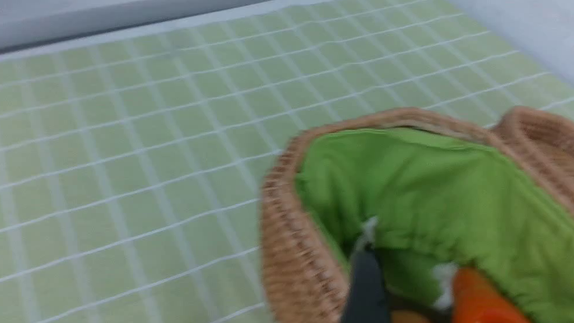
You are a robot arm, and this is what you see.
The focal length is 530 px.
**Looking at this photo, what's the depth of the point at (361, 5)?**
737 mm

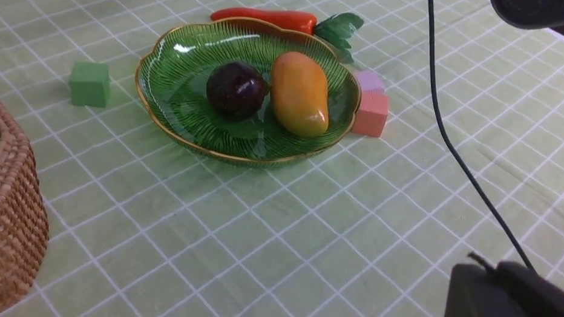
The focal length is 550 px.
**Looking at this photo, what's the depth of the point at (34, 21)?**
666 mm

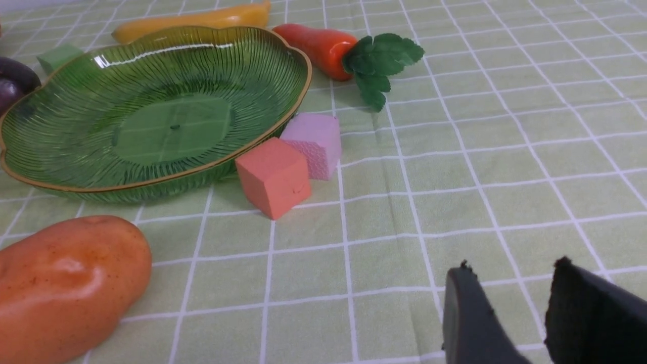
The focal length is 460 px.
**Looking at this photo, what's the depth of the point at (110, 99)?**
442 mm

